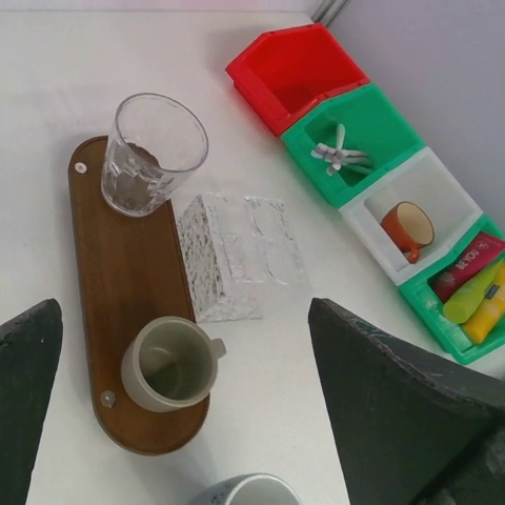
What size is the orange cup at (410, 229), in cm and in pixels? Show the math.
Actual size ≈ 6.2 cm
Opposite edges: (393, 207), (424, 247)
Size in pixels = √((424 - 393)² + (247 - 207)²) = 51 px
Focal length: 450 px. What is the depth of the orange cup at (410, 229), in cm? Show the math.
Distance = focal length · actual size / size in pixels = 450 · 6.2 / 51 = 54.7 cm
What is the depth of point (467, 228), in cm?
58.5
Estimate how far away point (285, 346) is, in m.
0.475
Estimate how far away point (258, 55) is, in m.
0.614
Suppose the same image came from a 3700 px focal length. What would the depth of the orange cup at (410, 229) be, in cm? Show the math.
Distance = focal length · actual size / size in pixels = 3700 · 6.2 / 51 = 449.8 cm
